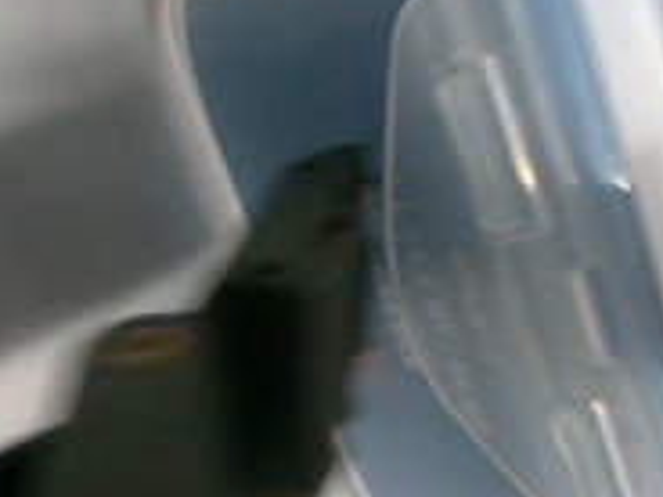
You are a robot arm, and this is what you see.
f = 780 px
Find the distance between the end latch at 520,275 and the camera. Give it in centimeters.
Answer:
8.6cm or so.
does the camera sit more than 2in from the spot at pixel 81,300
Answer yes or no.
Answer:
yes
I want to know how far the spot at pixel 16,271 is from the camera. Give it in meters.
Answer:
That's 0.106m.
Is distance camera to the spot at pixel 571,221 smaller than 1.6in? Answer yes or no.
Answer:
no
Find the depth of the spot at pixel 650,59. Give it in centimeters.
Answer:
About 8.4cm.
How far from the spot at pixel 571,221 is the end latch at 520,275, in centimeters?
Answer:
About 0.9cm apart.
